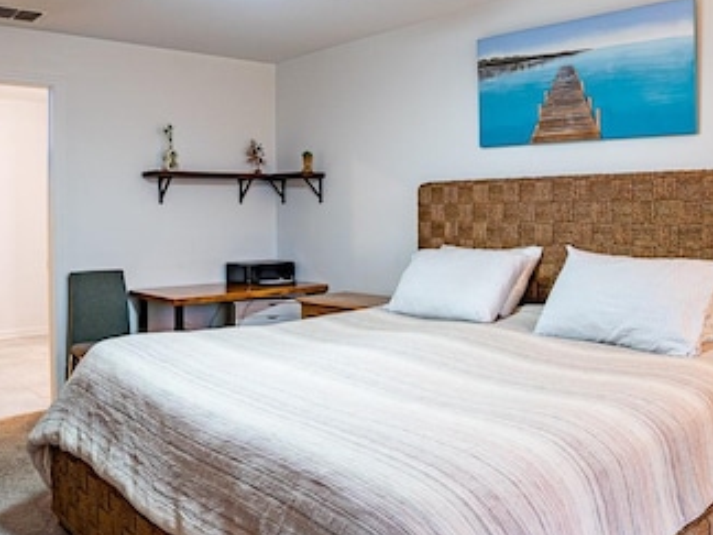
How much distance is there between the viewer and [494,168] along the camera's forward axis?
12.6 ft

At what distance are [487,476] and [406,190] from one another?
303 centimetres

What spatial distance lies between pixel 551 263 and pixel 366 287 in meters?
1.51

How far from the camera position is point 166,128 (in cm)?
481

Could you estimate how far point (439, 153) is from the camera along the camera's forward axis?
4.14 m

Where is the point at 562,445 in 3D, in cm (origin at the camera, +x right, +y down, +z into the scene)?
(46, 40, 164)

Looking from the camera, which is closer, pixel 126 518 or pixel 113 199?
pixel 126 518

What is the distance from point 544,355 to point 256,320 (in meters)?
2.50

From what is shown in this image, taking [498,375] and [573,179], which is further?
[573,179]

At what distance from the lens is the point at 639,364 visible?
2.38 metres

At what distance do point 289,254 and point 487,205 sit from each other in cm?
200

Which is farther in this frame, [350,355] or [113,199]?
[113,199]

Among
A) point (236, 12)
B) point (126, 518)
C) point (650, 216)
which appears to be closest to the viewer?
point (126, 518)

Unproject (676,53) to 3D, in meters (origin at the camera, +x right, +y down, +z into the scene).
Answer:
(1.39, -0.93, 3.02)

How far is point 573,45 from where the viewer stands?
132 inches

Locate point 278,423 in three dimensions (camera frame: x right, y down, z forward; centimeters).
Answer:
(-19, 38, 179)

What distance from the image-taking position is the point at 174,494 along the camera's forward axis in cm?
193

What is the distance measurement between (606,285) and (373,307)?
1514 mm

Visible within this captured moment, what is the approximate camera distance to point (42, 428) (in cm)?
273

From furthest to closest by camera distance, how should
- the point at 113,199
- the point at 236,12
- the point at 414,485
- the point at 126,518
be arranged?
the point at 113,199 → the point at 236,12 → the point at 126,518 → the point at 414,485

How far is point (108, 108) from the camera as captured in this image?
4553 millimetres

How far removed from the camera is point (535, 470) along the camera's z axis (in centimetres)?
154

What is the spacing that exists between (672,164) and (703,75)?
396mm
